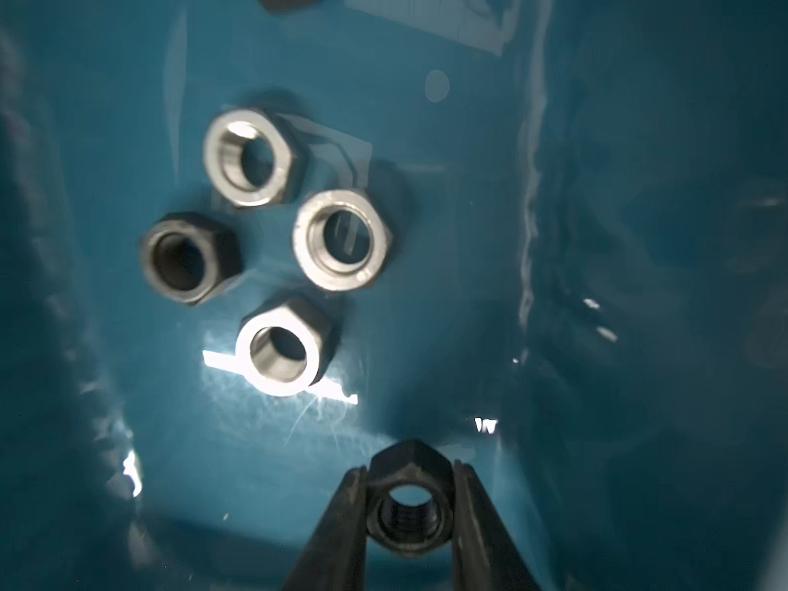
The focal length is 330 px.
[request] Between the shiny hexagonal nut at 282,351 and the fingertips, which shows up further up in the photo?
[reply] The shiny hexagonal nut at 282,351.
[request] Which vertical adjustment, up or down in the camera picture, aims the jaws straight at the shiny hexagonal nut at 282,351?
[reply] Up.
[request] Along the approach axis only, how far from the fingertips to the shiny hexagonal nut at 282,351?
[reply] 0.7 inches.
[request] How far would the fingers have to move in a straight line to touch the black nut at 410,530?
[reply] 0.4 inches.
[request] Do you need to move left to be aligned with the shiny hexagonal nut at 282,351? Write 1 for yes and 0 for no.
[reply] 1
